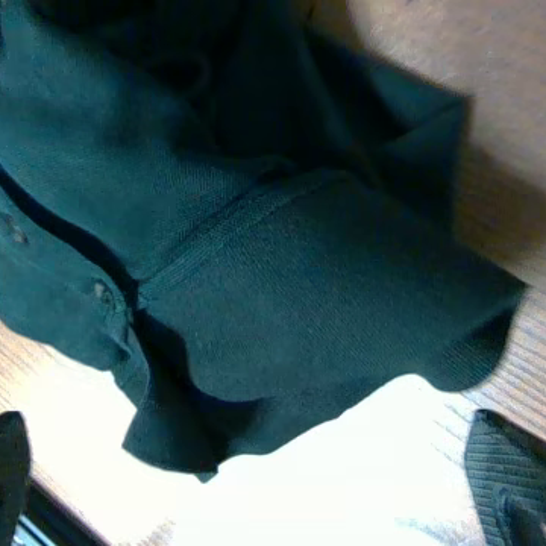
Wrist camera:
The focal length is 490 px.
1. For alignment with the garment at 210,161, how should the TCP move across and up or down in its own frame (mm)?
Left by 10mm, up by 41mm.
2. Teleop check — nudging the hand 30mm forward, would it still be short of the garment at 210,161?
Yes.
